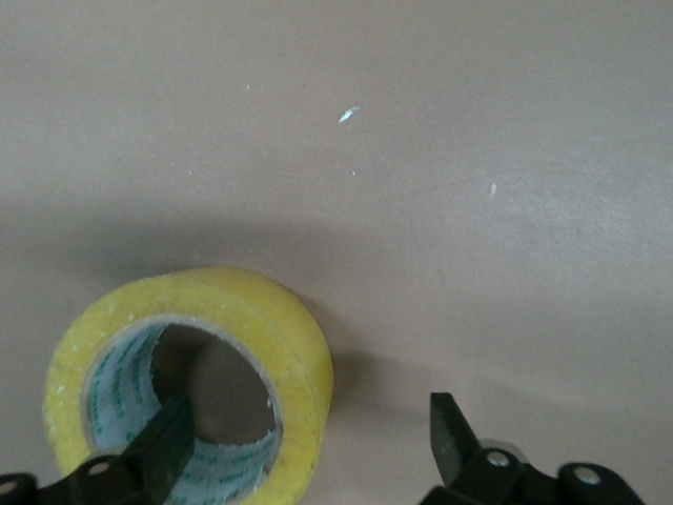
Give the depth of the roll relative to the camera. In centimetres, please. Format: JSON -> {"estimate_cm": 16.0}
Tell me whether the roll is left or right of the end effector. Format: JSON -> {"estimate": "left"}
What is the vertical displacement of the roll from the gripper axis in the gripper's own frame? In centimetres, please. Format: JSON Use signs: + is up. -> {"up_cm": 0.3}
